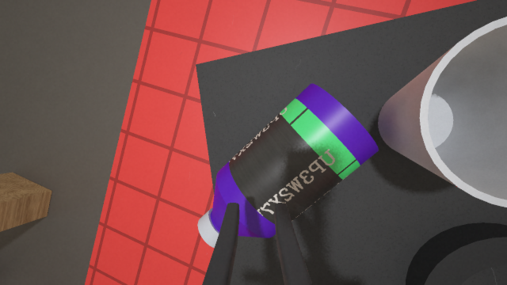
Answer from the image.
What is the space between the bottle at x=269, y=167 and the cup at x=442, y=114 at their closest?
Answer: ~0.012 m
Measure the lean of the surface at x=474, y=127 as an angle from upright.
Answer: ~7 deg
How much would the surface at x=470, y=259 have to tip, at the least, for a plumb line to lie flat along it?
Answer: ~90 deg
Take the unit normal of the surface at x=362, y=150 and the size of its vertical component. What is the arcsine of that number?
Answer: ~49 deg
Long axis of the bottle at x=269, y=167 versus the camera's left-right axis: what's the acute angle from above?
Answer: ~43 deg
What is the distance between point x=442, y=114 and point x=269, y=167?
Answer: ~0.144 m
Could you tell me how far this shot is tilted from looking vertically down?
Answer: ~13 deg
